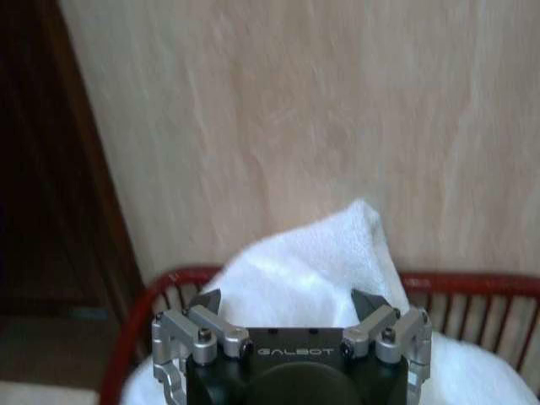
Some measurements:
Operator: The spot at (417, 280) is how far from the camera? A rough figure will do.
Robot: The z-distance from the camera to the spot at (417, 280) is 24 centimetres.
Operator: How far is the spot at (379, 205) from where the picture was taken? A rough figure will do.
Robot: The spot at (379, 205) sits 23 centimetres from the camera.
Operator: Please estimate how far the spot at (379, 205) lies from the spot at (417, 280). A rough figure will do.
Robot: From the spot at (379, 205) to the spot at (417, 280) it is 6 centimetres.
